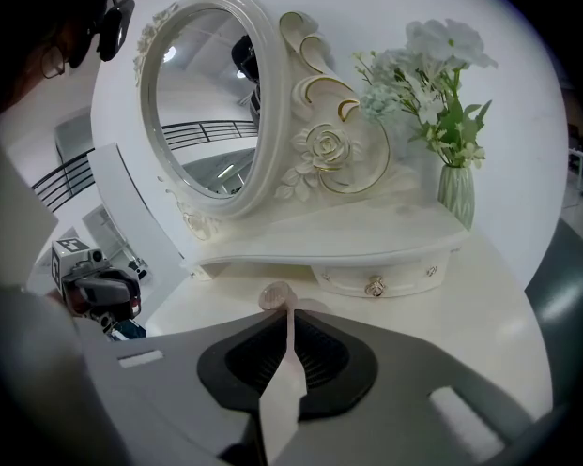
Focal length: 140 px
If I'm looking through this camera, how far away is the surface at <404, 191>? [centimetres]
Somewhere near 17.2 centimetres.

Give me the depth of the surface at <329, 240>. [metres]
Close to 0.172 metres.

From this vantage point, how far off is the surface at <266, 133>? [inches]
8.0 inches or so.

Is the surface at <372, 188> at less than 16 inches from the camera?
yes

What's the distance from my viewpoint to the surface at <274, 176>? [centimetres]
Roughly 25.2 centimetres.

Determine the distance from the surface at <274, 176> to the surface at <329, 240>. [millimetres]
I get 160 millimetres.

